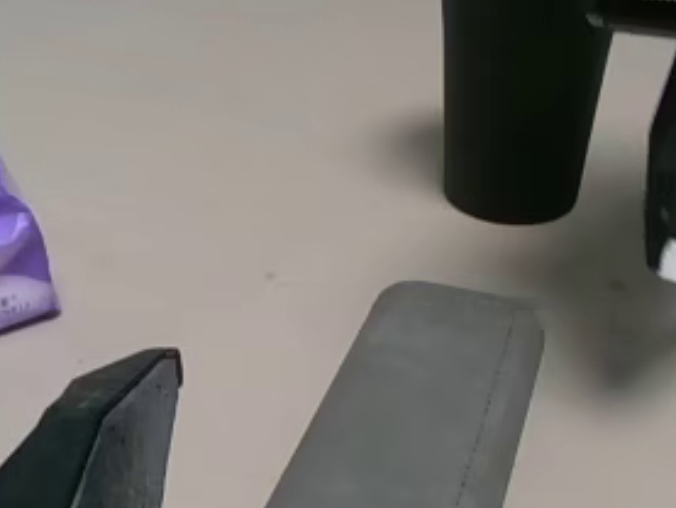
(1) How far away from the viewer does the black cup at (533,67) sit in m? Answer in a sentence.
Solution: I'd estimate 0.365 m.
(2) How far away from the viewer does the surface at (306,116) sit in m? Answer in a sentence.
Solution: I'd estimate 0.503 m.
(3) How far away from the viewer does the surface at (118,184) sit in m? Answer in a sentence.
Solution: I'd estimate 0.440 m.
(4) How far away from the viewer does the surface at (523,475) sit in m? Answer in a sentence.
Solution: I'd estimate 0.282 m.
